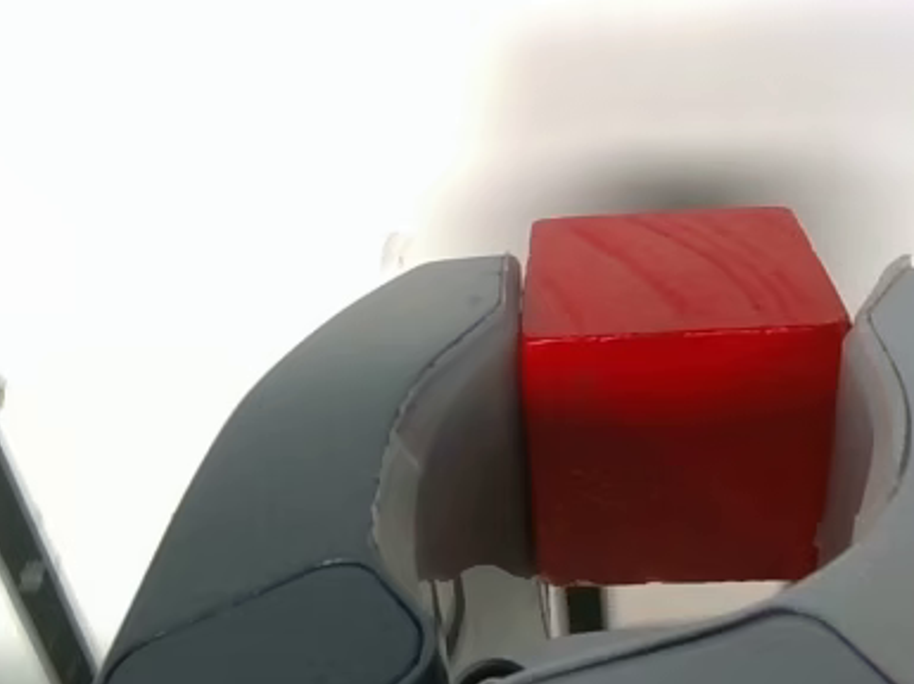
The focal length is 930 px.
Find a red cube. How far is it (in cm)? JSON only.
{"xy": [682, 333], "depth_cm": 10.7}
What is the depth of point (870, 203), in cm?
25.8
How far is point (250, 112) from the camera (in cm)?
24.6
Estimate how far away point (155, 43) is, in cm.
23.8
